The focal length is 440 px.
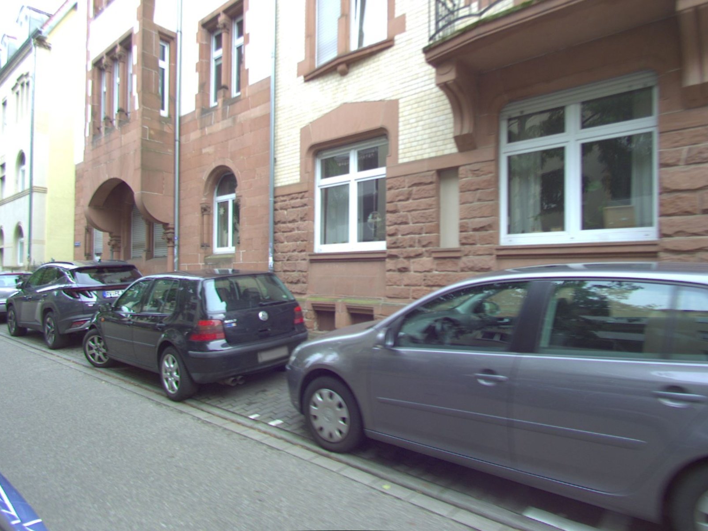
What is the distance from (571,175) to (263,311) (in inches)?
169

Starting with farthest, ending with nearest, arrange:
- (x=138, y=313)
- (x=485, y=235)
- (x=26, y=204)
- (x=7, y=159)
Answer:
(x=7, y=159) > (x=26, y=204) > (x=485, y=235) > (x=138, y=313)

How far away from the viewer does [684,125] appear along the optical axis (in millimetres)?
4891

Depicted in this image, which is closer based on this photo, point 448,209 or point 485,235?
point 485,235

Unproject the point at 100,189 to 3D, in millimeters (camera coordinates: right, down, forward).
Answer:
(-7664, -2248, 13220)

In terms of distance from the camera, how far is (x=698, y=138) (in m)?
4.80

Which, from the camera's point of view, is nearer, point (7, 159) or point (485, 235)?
point (485, 235)

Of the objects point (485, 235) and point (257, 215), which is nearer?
point (485, 235)

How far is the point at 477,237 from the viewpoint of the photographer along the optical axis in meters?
6.36

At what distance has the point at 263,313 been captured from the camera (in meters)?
5.08

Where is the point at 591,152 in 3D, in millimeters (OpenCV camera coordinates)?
(5442, -2519, 10181)

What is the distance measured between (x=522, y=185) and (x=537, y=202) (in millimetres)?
344

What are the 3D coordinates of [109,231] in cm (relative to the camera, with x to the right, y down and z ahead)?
(-795, -107, 1419)

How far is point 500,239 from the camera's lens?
624 cm

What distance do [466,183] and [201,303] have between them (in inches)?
158

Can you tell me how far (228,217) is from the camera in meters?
10.9

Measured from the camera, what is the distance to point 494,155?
6271 millimetres

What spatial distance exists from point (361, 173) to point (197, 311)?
4367 mm

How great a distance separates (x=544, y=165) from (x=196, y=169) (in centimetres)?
845

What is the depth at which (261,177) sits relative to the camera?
9.63 meters

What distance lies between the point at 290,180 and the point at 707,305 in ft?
25.2

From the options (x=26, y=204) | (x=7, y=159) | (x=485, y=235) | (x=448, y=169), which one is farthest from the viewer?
(x=7, y=159)

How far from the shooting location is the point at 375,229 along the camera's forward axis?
857cm
